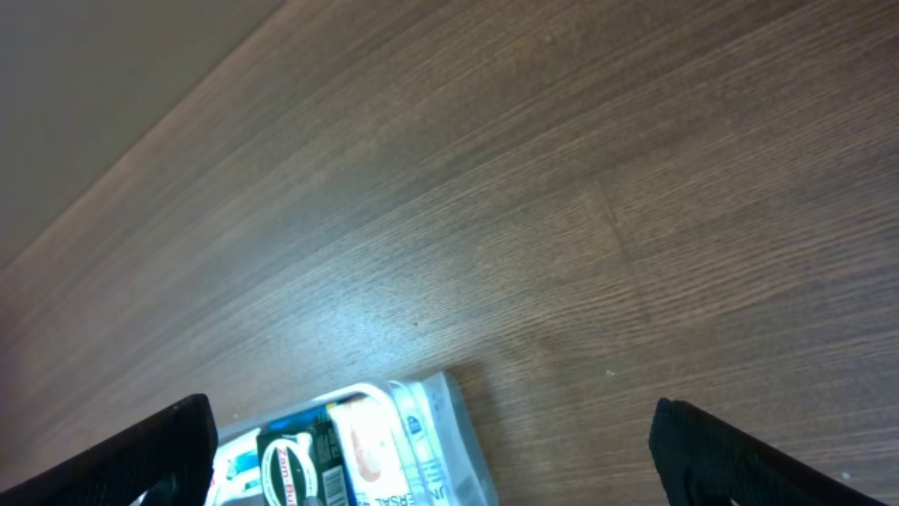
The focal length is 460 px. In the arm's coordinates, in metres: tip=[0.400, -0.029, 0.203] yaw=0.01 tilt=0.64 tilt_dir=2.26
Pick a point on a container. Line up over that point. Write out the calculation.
Container: pixel (423, 412)
Where the gripper would land: (592, 324)
Offset right in the picture ≈ -0.099 m
Offset up in the picture ≈ -0.056 m
Picture right, in the arm's axes = (cos(yaw), sin(yaw)) = (cos(0.01), sin(0.01)) = (1.000, 0.010)
Picture up, in the arm's axes = (-sin(yaw), cos(yaw)) = (-0.010, 1.000)
Move = offset right × picture right + offset up × picture up = -0.099 × (1.000, 0.010) + (-0.056) × (-0.010, 1.000) = (-0.098, -0.057) m
Target = tip + move = (0.400, -0.029) + (-0.098, -0.057) = (0.302, -0.086) m
Length of the move = √((-0.098)² + (-0.057)²) = 0.113 m
Lined up before moving (within 0.02 m)? 0.113 ≥ 0.02, so no
